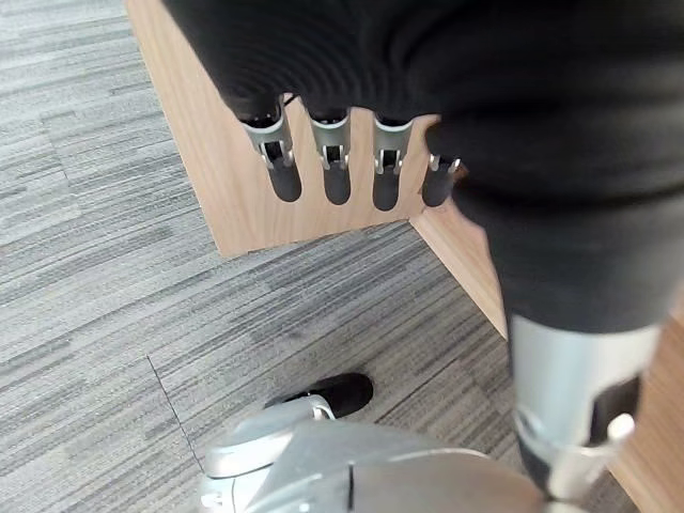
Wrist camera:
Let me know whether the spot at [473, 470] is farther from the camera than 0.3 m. No
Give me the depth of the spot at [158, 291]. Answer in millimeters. ~530 mm
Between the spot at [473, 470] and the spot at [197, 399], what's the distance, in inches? ~17.9 in
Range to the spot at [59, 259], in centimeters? ~52.5 cm
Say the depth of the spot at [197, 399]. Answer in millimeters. ~476 mm
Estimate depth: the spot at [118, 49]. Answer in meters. ~0.741 m
